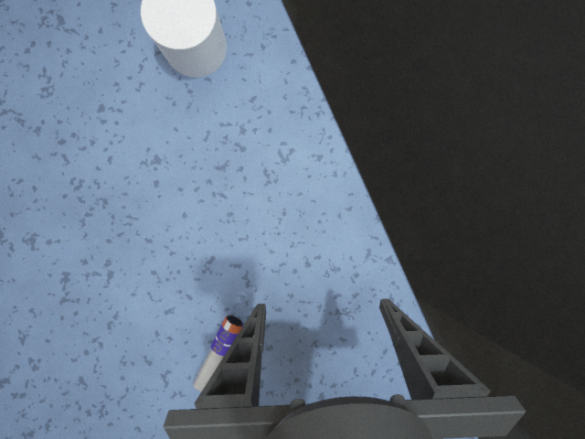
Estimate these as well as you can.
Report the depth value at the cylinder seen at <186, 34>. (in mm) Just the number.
205
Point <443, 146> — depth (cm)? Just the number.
59.2
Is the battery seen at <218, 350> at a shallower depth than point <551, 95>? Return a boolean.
true
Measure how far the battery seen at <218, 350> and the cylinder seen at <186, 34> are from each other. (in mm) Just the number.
264
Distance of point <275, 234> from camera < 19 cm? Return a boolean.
false
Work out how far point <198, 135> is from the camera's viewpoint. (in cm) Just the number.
24.6
